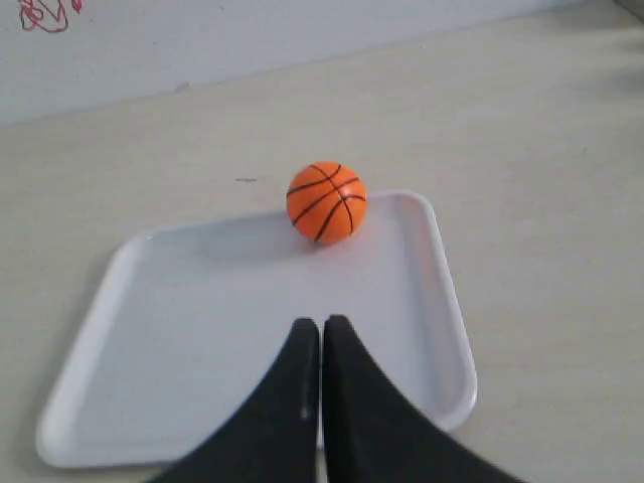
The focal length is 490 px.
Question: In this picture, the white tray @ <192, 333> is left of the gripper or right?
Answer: Left.

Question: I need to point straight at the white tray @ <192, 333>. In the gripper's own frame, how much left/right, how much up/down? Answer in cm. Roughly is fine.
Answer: Left 9cm, down 12cm.

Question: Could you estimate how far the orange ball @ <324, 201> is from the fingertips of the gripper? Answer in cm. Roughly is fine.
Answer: 24cm.

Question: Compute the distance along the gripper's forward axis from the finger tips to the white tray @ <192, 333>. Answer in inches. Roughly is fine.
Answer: 8in.

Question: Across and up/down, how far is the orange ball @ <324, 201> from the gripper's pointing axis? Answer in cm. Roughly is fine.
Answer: Right 1cm, down 4cm.

